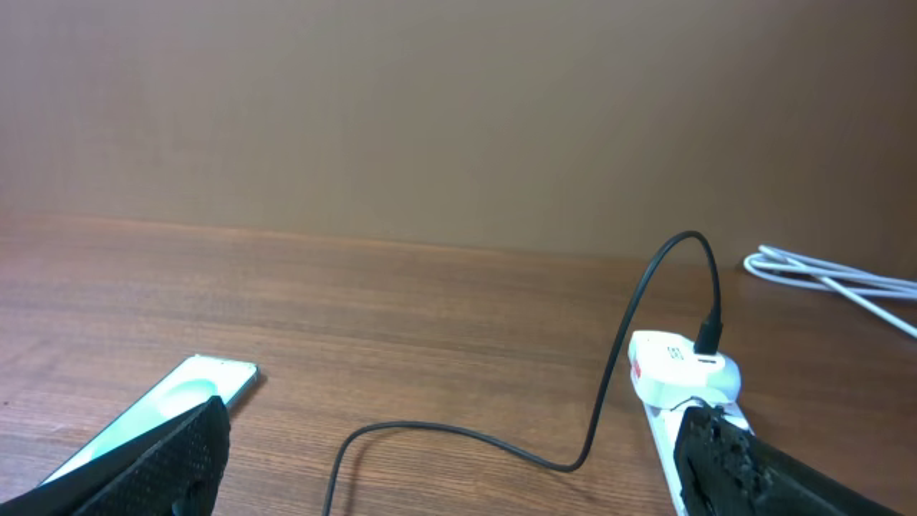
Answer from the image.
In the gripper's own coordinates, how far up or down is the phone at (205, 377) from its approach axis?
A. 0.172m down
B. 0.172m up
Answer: A
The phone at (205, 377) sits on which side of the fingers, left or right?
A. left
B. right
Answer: A
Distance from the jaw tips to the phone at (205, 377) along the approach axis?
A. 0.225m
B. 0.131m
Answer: A
